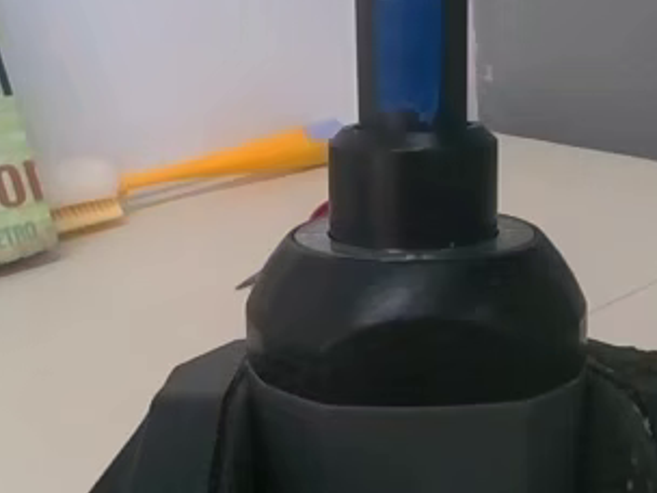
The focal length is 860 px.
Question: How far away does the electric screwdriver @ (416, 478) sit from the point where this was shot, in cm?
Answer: About 7.4 cm

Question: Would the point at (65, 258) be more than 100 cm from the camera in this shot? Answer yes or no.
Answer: No

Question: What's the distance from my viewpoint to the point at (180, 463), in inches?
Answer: About 2.7 in

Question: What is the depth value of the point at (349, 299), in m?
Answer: About 0.074 m

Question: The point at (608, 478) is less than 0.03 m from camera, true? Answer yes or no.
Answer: No

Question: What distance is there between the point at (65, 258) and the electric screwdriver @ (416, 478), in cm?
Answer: About 53.9 cm

